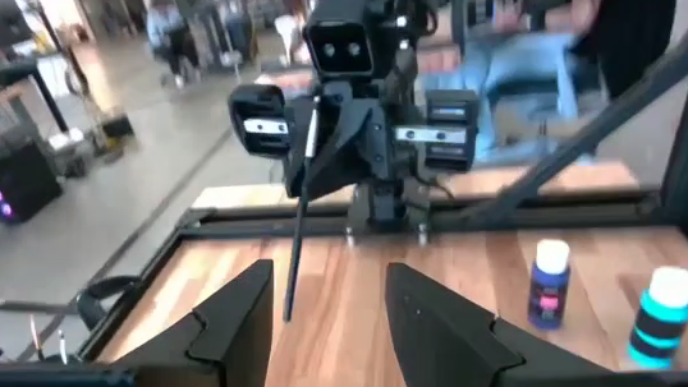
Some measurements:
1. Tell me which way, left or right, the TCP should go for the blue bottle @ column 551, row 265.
right
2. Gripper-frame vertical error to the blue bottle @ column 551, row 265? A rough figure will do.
down by 13 cm
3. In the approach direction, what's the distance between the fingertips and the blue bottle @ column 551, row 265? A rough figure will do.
27 cm
